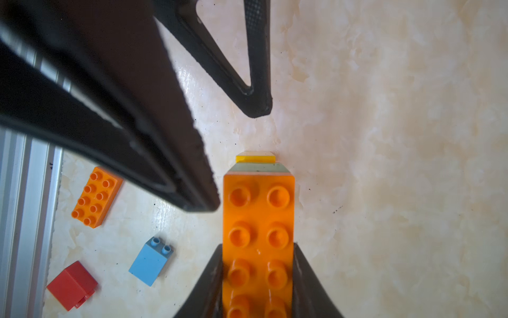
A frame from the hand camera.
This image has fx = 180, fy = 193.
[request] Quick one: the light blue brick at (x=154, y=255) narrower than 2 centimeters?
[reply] No.
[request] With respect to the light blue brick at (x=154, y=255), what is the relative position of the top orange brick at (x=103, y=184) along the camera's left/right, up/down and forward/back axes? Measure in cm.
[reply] Left 6.1 centimeters; up 7.8 centimeters; forward 0.0 centimeters.
